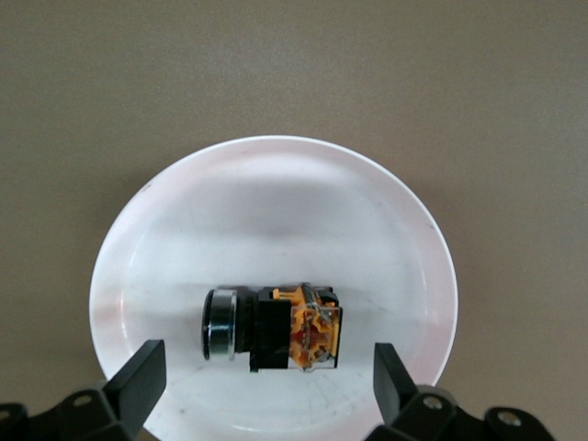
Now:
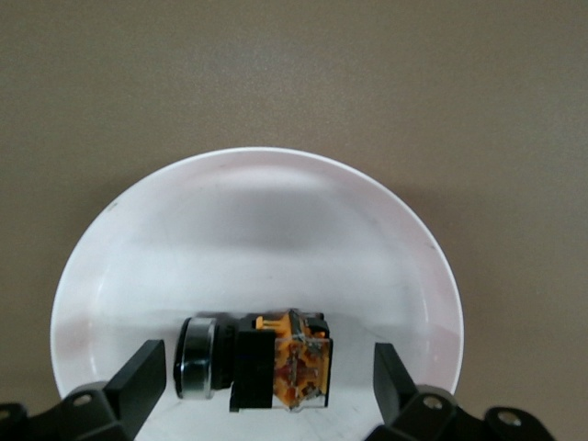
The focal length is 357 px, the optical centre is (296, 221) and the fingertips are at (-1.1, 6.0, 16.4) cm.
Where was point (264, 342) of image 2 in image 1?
[282, 311]
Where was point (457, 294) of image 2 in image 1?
[452, 270]
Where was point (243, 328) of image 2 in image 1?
[262, 298]
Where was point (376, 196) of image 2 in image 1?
[382, 181]
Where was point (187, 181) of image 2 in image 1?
[212, 166]
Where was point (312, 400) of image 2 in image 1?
[323, 362]
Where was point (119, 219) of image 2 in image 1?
[151, 200]
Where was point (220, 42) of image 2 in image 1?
[243, 39]
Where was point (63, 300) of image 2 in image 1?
[100, 273]
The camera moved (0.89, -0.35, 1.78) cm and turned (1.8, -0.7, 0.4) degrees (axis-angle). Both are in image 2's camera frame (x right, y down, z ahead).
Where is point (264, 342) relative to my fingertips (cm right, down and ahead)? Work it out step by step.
In image 1: (282, 311)
Lens distortion: small
With the camera's turn undone = (282, 311) rotated by (-1.8, 0.7, -0.4) degrees = (287, 323)
Shift in x = 287 − 264 = 23 px
Pixels from centre = 287 − 296 = -9 px
Depth = (focal length × move right − pixels from centre × move ahead) / shift = (357 × 0.89 − (-9) × 1.78) / 23 = (317.73 − (-16.02)) / 23 = 333.75 / 23 = 14.5 cm
Right of the camera = (x − centre x) × depth / focal length = (264 − 296) × 14.5 / 357 = -1.3 cm
Down from the camera = (y − centre y) × depth / focal length = (342 − 221) × 14.5 / 357 = 4.9 cm
Offset = (right, down, depth) − fingertips = (-1.3, 4.9, 14.5) − (-1.1, 6.0, 16.4) = (-0.2, -1.1, -1.9) cm
Between the fingers? maybe
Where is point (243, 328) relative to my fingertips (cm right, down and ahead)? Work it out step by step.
In image 1: (262, 298)
Lens distortion: small
With the camera's turn undone = (262, 298) rotated by (-1.8, 0.7, -0.4) degrees = (267, 310)
Shift in x = 267 − 243 = 24 px
Pixels from centre = 267 − 296 = -29 px
Depth = (focal length × move right − pixels from centre × move ahead) / shift = (357 × 0.89 − (-29) × 1.78) / 24 = (317.73 − (-51.62)) / 24 = 369.35 / 24 = 15.4 cm
Right of the camera = (x − centre x) × depth / focal length = (243 − 296) × 15.4 / 357 = -2.3 cm
Down from the camera = (y − centre y) × depth / focal length = (328 − 221) × 15.4 / 357 = 4.6 cm
Offset = (right, down, depth) − fingertips = (-2.3, 4.6, 15.4) − (-1.1, 6.0, 16.4) = (-1.2, -1.4, -1.0) cm
Between the fingers? maybe
